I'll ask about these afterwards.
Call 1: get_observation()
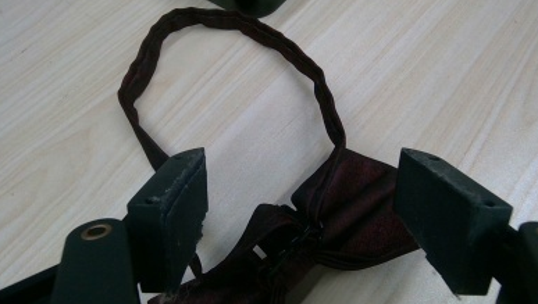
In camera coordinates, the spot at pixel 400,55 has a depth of 6.7 inches.
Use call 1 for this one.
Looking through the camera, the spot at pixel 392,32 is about 7.0 inches away.
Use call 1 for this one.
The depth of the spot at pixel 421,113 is 6.1 inches.
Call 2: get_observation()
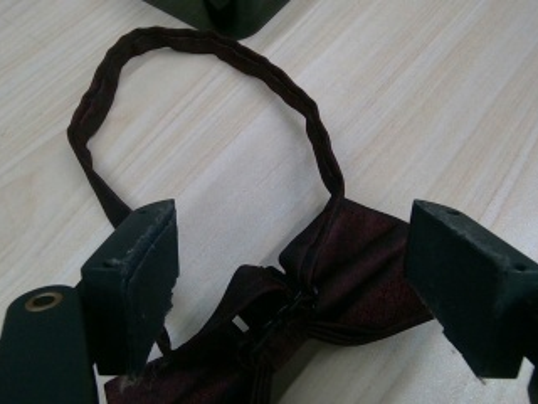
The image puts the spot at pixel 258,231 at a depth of 5.9 inches.
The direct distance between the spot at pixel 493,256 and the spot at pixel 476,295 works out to 0.4 inches.
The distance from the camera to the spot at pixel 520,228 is 5.7 inches.
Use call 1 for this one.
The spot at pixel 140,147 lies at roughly 6.5 inches from the camera.
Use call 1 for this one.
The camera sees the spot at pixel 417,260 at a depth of 5.0 inches.
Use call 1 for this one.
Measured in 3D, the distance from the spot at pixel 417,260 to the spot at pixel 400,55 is 4.4 inches.
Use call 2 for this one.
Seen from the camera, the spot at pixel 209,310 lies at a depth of 5.5 inches.
